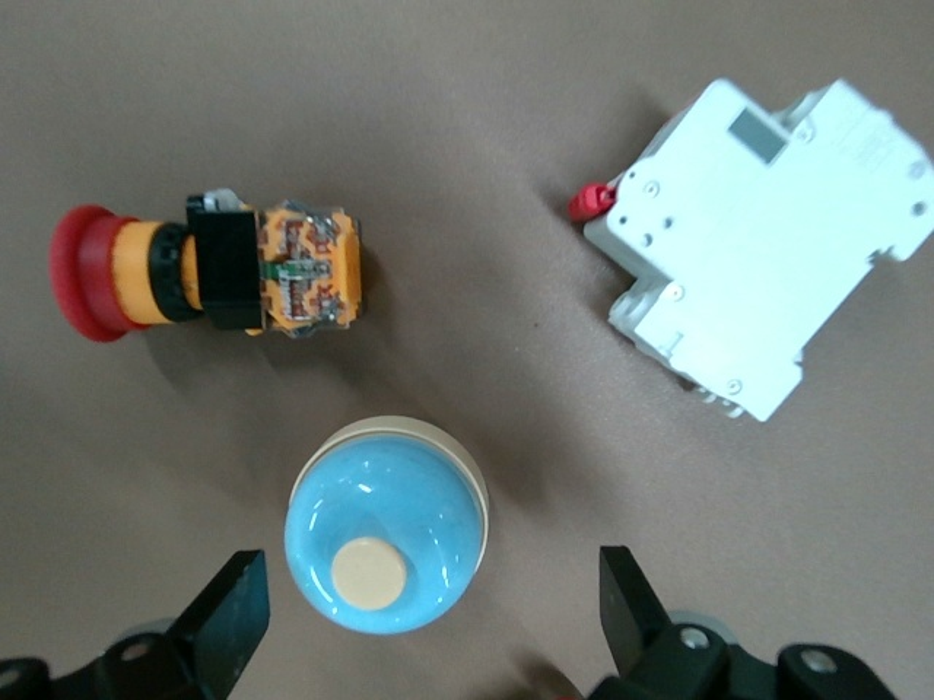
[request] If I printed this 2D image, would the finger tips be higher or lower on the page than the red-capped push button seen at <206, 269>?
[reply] In the 2D image, the finger tips appear lower than the red-capped push button seen at <206, 269>.
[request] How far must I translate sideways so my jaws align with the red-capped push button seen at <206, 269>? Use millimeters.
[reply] Lining my fingers up with the red-capped push button seen at <206, 269> takes a sideways move of 58 millimeters left.
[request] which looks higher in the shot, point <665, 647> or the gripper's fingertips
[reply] In the shot, the gripper's fingertips appear higher than point <665, 647>.
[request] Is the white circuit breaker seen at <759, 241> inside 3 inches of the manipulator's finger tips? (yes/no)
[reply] no
